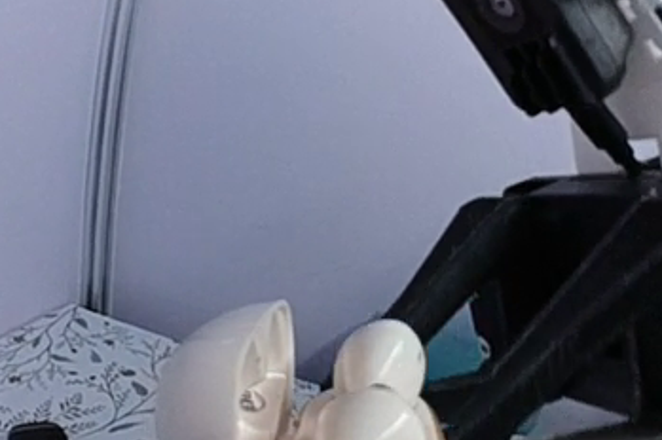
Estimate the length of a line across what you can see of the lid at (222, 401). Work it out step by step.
Actual span ≈ 1.9 cm
Edges: (157, 398), (292, 406)
Span in pixels = √((292 - 157)² + (406 - 398)²) = 135 px
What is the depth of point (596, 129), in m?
0.167
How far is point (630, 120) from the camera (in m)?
0.169
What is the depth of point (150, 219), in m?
0.808
